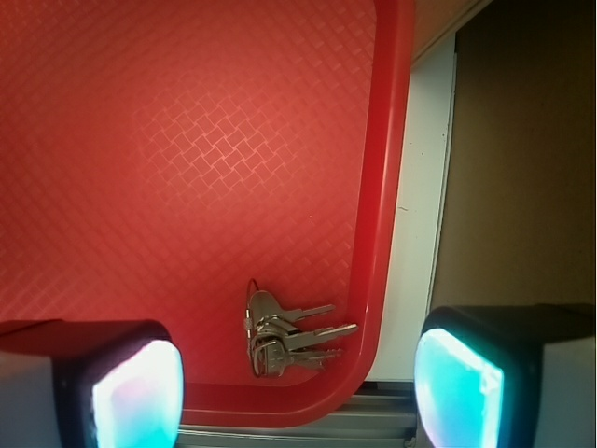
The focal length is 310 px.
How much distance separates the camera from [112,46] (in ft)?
0.541

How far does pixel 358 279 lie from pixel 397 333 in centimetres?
5.7

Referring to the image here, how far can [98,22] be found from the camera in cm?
16.2

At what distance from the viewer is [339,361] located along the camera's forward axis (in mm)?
185

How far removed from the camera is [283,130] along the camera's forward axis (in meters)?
0.184

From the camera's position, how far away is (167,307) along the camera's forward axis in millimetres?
182

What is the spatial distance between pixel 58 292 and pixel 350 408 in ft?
0.646

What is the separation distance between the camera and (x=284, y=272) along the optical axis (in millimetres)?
190

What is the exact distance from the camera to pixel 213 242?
183 mm

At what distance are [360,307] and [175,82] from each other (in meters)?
0.169

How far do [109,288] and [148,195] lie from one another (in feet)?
0.196

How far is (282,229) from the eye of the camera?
0.616 feet

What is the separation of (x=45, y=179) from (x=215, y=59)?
0.391ft

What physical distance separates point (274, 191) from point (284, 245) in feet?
0.110

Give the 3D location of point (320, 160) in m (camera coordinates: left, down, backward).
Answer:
(-0.023, -0.042, -0.188)

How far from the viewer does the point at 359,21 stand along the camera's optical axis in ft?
0.607

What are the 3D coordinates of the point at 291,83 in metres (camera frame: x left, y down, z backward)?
(-0.005, -0.087, -0.183)

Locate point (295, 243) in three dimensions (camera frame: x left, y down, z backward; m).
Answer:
(-0.007, 0.009, -0.189)
